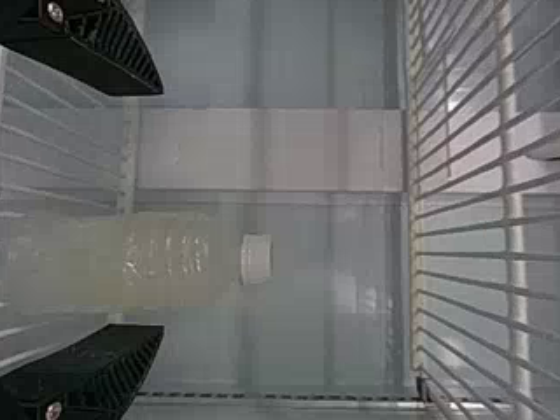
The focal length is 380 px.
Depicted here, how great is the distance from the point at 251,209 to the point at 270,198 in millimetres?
22

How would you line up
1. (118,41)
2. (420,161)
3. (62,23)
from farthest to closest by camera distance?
1. (420,161)
2. (118,41)
3. (62,23)

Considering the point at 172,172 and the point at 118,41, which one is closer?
the point at 118,41

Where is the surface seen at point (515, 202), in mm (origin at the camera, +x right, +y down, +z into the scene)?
(122, -4, 188)

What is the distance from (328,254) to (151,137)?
0.698 ft

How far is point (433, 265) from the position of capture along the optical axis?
37.0 centimetres

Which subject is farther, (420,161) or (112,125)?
(112,125)

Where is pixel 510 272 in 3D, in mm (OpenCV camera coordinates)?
(118, 32, 187)

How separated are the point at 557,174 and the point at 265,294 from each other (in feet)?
0.931

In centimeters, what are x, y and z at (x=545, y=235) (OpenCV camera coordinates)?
(26.5, 2.5, 36.2)

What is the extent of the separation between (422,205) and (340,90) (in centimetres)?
14.9

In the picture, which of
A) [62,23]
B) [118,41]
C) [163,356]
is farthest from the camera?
[163,356]

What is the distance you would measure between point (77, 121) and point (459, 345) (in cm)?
44.0

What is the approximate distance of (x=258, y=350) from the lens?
1.241 feet

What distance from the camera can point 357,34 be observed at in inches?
15.83

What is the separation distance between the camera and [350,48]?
15.81 inches

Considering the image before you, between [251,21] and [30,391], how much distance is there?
39.6 centimetres

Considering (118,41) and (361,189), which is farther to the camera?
(361,189)

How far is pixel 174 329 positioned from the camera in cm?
38.3

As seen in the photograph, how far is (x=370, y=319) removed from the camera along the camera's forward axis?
1.233ft

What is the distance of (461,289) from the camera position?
0.372 metres

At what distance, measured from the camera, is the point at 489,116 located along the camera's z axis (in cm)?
35.4

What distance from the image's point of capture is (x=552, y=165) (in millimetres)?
352
